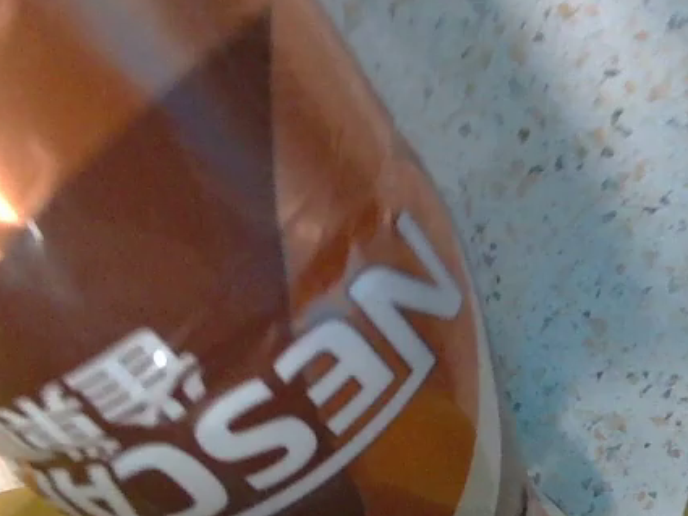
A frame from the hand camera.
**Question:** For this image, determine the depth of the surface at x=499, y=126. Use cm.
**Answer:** 11

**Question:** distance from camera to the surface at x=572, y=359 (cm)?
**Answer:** 12

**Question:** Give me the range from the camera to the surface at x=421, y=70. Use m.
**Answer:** 0.10

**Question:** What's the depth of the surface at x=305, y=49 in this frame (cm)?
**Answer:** 5

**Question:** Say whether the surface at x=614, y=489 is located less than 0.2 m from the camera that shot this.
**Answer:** yes

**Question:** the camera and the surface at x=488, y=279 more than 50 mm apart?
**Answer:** yes

